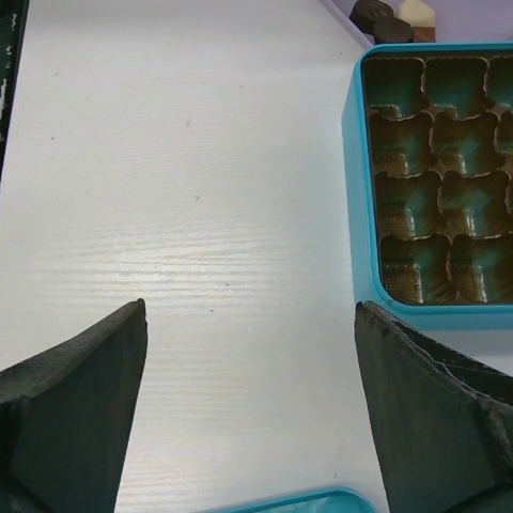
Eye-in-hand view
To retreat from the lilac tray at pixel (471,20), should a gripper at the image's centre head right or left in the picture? left
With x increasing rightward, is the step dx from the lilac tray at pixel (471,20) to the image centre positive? no
